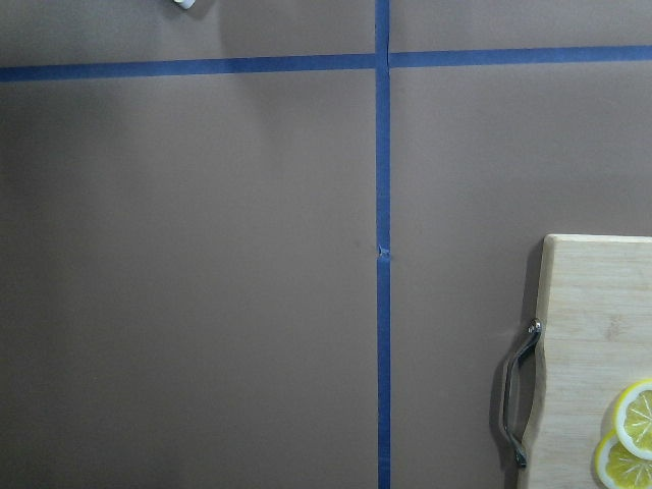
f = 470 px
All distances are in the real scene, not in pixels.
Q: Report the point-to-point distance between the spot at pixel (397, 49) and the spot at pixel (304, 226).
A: 130 millimeters.
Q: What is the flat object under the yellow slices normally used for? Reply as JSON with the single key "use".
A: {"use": "cutting or serving food"}
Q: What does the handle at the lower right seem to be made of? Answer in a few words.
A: Dark metal
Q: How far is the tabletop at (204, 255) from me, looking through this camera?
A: 330 millimeters.
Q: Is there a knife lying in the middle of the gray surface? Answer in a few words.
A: No, there isn't.
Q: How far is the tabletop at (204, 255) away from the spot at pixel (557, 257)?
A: 236 millimeters.
